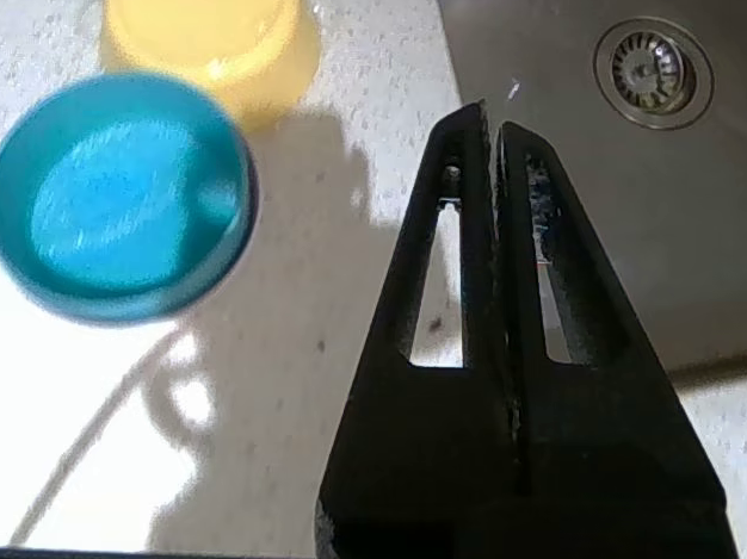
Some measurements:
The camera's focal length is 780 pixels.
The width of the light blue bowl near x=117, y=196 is 0.11 m.
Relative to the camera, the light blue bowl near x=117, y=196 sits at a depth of 0.38 m.
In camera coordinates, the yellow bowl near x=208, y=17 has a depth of 0.39 m.
